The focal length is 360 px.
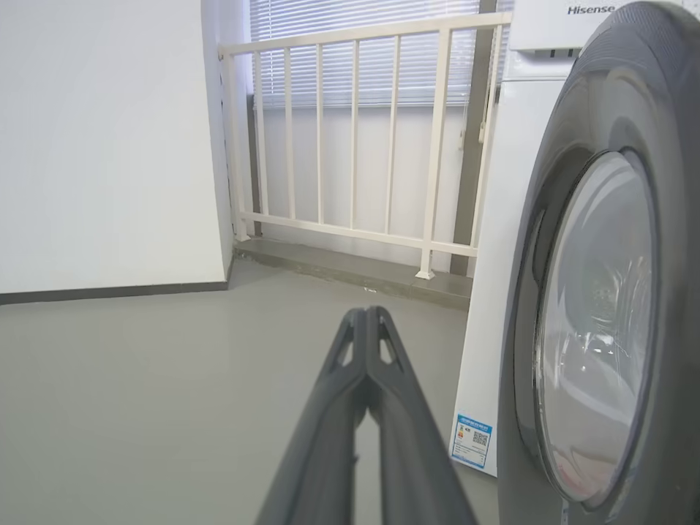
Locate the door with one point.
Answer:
(676,291)

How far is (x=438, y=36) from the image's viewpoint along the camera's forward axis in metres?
1.085

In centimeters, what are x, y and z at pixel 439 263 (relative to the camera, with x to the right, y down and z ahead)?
(36.5, 0.5, 146.9)

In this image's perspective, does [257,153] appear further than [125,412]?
Yes

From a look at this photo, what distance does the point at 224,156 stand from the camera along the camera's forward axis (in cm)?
166.3

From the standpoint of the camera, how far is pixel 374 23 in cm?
127.0

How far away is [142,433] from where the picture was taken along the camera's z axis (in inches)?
31.19

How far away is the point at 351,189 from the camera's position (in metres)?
1.518

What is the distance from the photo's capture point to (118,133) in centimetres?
133.9

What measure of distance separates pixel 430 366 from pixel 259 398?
17.76 inches

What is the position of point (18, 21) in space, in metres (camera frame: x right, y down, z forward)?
(-1.091, -0.792, 1.169)

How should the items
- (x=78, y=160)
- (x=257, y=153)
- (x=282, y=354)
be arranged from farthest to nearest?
(x=257, y=153) → (x=78, y=160) → (x=282, y=354)

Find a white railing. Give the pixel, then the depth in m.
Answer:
(356, 145), 1.434 m

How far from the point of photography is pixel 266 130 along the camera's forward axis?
1680 mm

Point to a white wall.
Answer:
[55, 145]

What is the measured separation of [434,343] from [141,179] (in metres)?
1.220

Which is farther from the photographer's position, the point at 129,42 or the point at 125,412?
the point at 129,42

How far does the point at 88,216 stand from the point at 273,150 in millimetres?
776

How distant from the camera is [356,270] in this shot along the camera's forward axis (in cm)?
156.5

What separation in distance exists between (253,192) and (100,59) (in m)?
0.793
